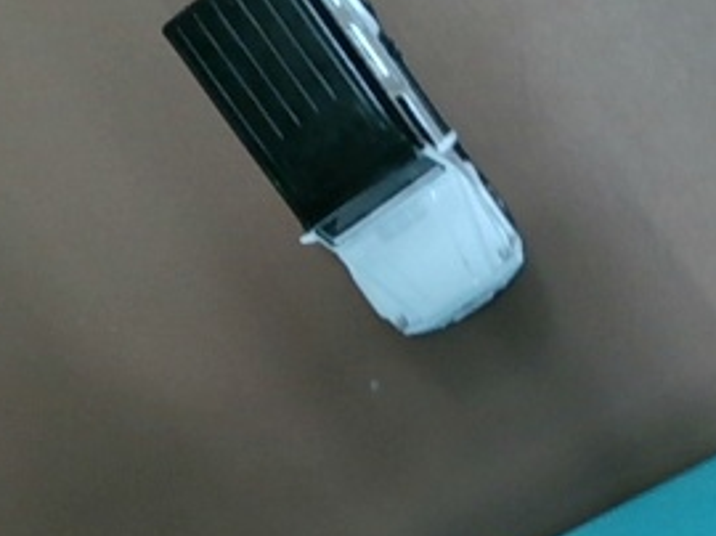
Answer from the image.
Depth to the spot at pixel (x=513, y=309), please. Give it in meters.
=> 0.346 meters, roughly.
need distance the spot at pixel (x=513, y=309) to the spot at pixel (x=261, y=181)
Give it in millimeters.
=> Roughly 95 millimeters in a straight line.
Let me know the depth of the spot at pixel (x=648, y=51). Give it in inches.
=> Estimated at 12.7 inches.
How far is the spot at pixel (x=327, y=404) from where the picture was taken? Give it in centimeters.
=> Its depth is about 36.2 centimeters.
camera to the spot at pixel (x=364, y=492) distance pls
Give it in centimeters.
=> That's 36.5 centimeters.
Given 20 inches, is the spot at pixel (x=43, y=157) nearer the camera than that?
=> yes
